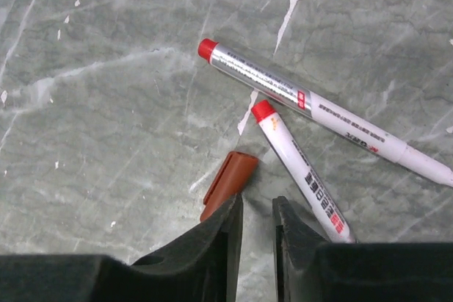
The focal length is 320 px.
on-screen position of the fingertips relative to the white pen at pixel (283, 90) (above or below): below
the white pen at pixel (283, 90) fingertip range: 5 centimetres
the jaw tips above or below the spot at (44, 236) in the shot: above
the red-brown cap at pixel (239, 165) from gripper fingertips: 2 centimetres
